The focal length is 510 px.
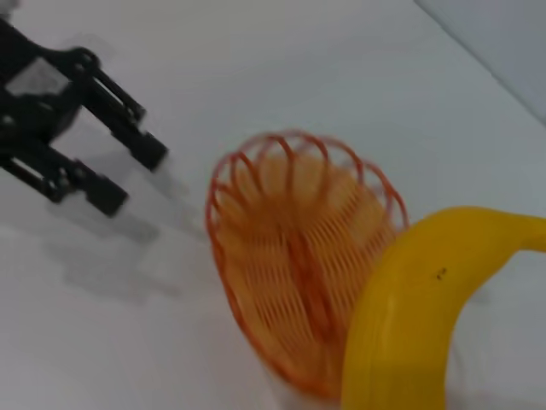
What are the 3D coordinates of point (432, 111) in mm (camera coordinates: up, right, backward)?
(80, 130, -440)

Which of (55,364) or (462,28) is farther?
(462,28)

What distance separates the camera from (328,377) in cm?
28.1

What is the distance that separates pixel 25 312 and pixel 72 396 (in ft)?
0.20

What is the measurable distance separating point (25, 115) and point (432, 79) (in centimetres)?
34.7

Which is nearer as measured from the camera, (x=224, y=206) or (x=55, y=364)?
(x=55, y=364)

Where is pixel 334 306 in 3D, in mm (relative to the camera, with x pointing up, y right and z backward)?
(-60, 34, -310)

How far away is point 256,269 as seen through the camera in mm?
316

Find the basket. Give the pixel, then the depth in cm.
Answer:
(299, 257), 32.8 cm

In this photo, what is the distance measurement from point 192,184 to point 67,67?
0.383 ft

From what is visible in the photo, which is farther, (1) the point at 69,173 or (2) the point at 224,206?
(2) the point at 224,206

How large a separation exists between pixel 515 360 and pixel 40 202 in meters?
0.31

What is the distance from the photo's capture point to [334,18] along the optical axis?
51.6 centimetres

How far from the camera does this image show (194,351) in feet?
0.95

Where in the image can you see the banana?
(418, 317)

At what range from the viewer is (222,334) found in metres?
0.30

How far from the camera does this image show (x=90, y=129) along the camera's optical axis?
0.39 m

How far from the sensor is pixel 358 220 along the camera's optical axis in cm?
34.4

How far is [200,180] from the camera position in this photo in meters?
0.37
